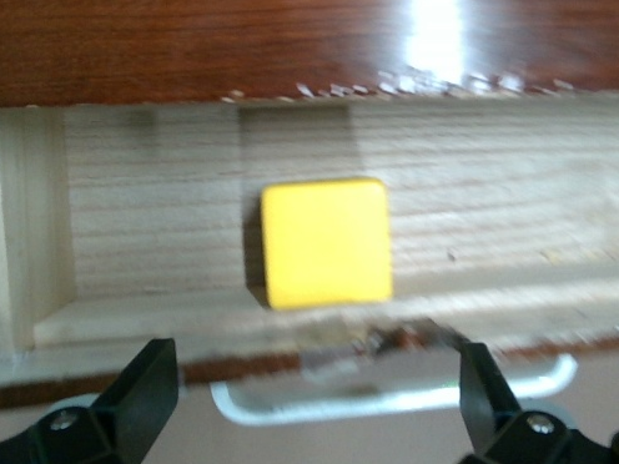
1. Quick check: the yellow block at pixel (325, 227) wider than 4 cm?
Yes.
